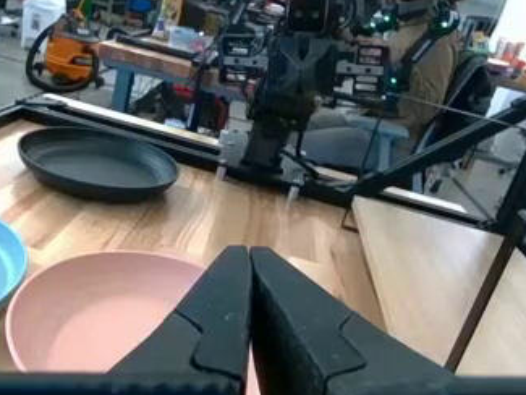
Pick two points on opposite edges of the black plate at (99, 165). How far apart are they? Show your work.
Physical span ≈ 18.5 cm
Opposite edges: (19, 148), (171, 182)
Span in the image = √((171 − 19)² + (182 − 148)²) = 156 px
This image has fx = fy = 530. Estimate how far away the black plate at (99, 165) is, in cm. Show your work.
Depth = focal length × physical span / span in the image = 530 × 18.5 / 156 = 62.9 cm
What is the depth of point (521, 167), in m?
0.712
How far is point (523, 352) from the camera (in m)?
0.404
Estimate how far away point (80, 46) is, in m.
3.577
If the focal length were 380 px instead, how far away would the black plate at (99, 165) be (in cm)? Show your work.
Depth = focal length × physical span / span in the image = 380 × 18.5 / 156 = 45.1 cm
